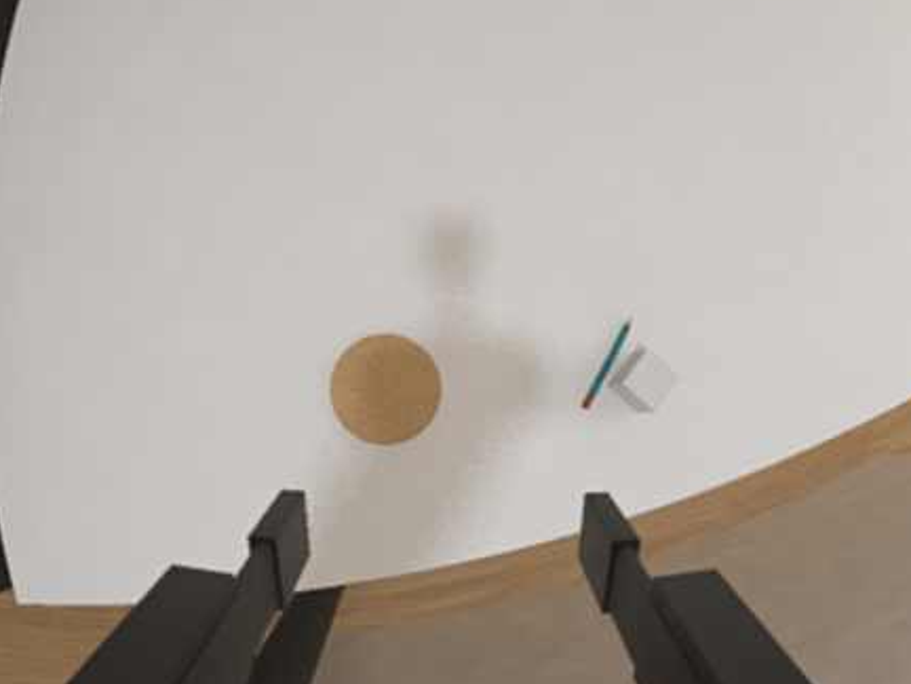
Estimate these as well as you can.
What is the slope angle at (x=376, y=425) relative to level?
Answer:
approximately 0 degrees
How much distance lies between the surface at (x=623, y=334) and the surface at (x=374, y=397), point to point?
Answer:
approximately 21.8 cm
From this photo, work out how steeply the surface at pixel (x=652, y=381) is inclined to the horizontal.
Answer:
approximately 0 degrees
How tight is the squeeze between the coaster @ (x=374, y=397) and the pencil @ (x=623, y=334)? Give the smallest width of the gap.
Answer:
approximately 11.8 cm
